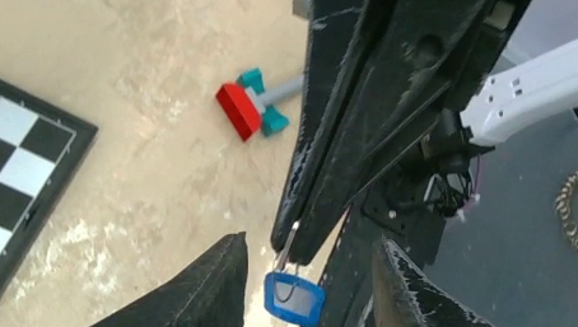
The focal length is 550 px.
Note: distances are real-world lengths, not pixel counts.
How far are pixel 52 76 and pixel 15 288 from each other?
20.9 cm

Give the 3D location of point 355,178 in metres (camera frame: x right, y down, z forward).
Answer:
(0.021, 0.005, 0.169)

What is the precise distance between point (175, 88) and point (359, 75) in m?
0.485

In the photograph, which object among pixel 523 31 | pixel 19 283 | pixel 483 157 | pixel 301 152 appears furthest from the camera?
pixel 523 31

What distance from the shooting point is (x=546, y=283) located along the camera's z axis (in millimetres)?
712

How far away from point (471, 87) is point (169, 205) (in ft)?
1.422

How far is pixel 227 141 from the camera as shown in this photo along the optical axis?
0.618 meters

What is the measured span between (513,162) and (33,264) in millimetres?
608

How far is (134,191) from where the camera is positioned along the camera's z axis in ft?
1.856

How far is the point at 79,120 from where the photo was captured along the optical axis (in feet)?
1.787

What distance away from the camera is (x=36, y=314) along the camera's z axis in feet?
1.648

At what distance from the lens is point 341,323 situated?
1.961ft

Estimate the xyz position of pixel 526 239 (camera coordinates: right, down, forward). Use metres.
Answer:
(0.325, 0.105, 0.722)

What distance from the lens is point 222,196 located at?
0.597 metres

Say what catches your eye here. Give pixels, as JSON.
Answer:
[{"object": "key", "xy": [293, 299]}]

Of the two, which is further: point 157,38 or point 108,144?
point 157,38

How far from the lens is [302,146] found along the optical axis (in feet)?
0.544

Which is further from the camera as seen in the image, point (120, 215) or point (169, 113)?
point (169, 113)
